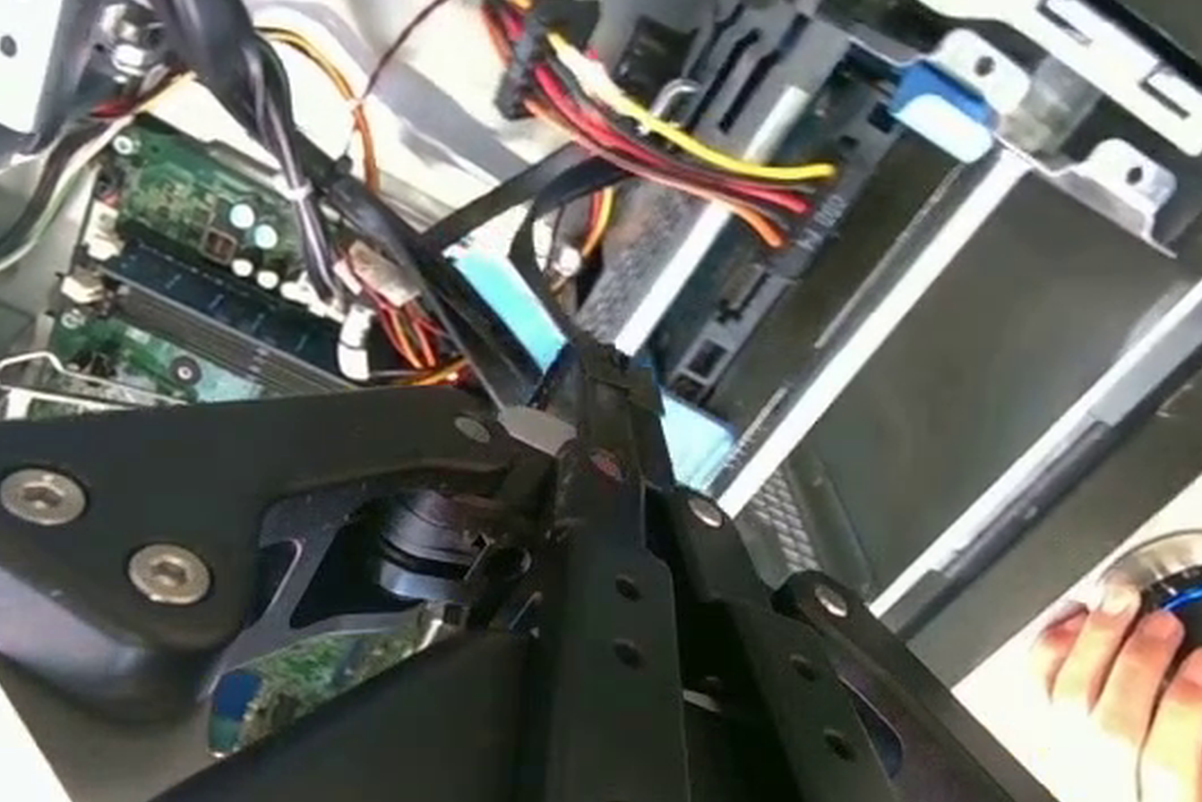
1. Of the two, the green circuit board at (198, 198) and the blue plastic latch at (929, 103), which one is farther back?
The green circuit board.
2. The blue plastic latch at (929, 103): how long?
1.8 cm.
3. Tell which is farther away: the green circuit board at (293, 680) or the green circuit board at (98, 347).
The green circuit board at (293, 680).
